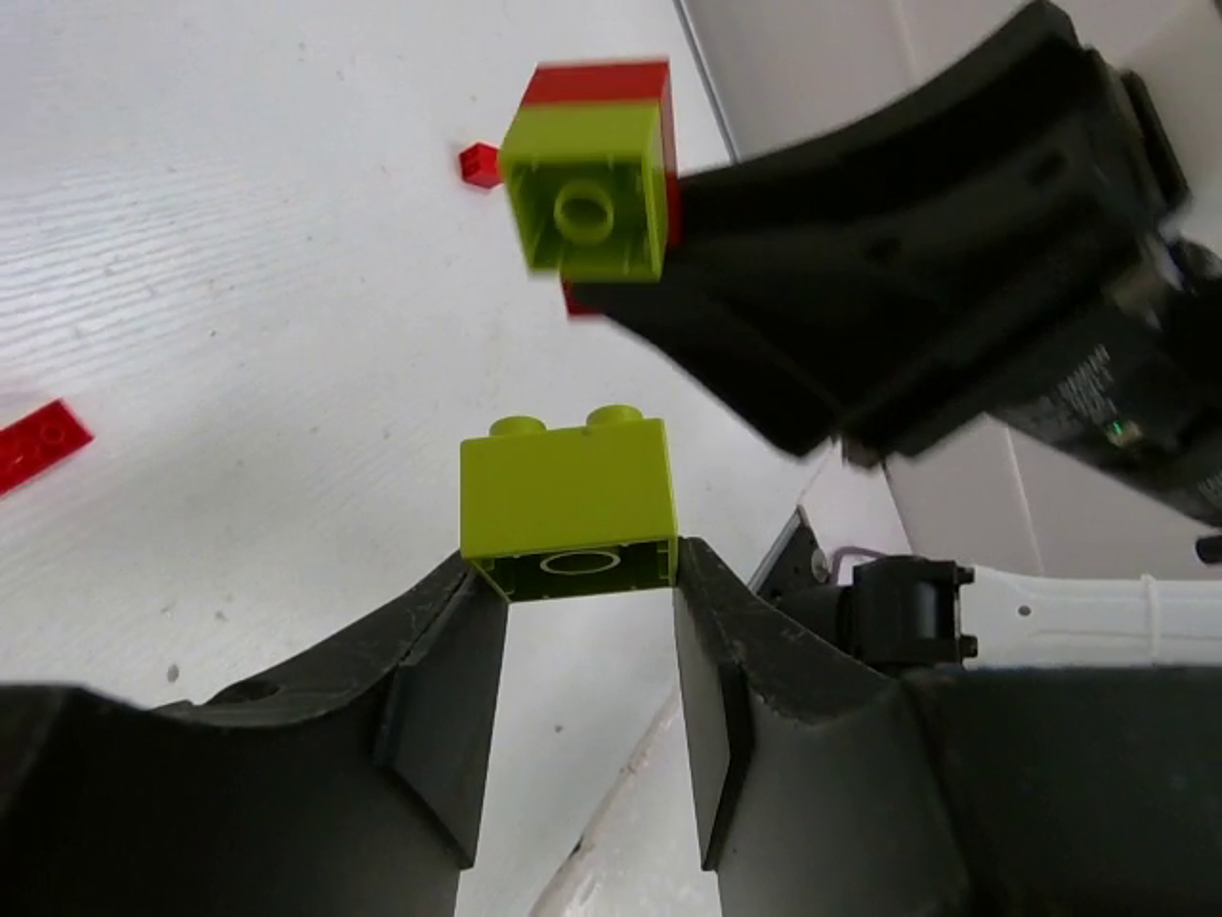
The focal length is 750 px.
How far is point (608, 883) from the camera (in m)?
0.41
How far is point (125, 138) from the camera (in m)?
0.27
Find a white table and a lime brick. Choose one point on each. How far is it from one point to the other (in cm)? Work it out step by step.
White table: at (230, 287), depth ≈ 29.3 cm
Lime brick: at (568, 488), depth ≈ 12.6 cm
Difference in the image plane ≈ 16.3 cm
Depth difference = 29.3 − 12.6 = 16.7 cm
Distance = √(difference in the image plane² + depth difference²) = √(16.3² + 16.7²) = 23.3 cm
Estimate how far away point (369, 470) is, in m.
0.33
